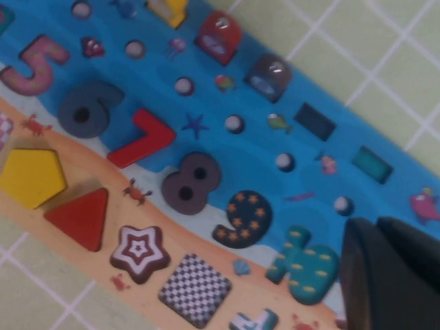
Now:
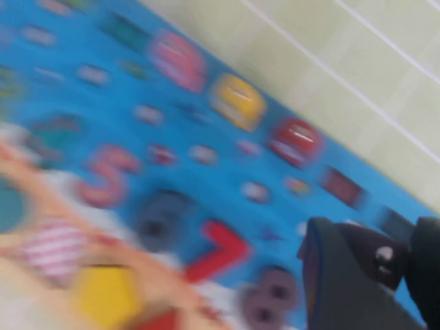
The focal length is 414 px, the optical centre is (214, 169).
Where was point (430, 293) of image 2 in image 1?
on the gripper
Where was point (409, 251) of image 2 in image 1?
on the gripper
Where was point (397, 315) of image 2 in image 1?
on the gripper
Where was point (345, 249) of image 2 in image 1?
on the gripper
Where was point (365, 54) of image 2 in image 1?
out of view
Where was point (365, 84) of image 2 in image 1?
out of view
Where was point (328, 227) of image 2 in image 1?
on the gripper
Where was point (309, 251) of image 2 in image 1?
on the gripper
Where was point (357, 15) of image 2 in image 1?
out of view
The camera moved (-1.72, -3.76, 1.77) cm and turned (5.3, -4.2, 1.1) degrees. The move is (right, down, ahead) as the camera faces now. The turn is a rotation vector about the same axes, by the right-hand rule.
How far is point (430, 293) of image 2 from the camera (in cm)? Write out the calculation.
Same point in image 1: it moves with the camera, so can't triangulate
Depth by eye ≈ 10.8 cm
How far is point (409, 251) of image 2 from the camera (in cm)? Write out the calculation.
Same point in image 1: it moves with the camera, so can't triangulate
Depth by eye ≈ 11.6 cm
